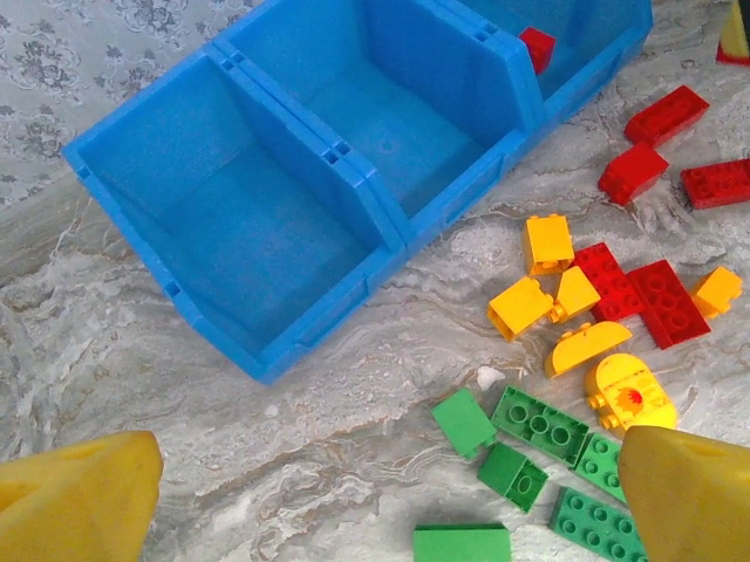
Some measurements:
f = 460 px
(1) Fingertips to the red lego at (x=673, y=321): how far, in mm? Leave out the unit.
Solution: 343
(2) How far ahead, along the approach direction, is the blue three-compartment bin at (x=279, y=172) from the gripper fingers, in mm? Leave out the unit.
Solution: 389
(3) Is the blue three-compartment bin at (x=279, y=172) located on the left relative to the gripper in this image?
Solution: Yes.
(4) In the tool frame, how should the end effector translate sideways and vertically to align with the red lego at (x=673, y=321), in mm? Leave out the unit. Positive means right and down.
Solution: [222, 108]
